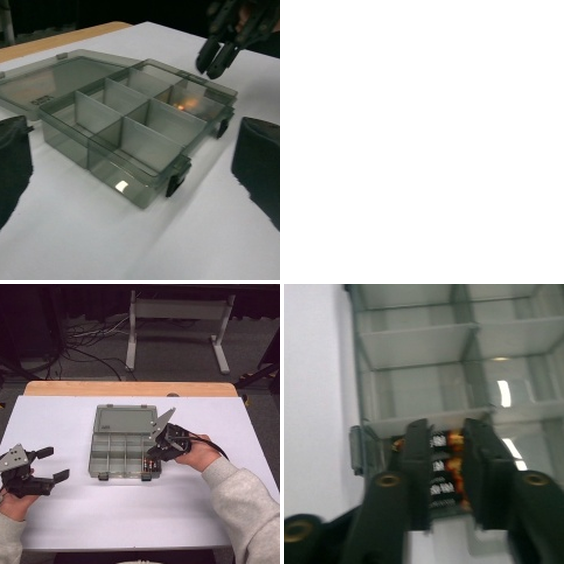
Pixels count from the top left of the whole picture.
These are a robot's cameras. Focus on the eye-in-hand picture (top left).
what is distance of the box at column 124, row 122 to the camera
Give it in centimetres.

Approximately 23.6 centimetres.

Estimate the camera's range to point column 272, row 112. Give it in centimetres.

Its depth is about 38.2 centimetres.

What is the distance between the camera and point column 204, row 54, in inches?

That's 11.8 inches.

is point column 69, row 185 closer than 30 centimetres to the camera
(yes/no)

Yes.

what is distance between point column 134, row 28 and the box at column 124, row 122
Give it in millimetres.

About 475 millimetres.

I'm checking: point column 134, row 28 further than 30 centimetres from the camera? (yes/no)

Yes.

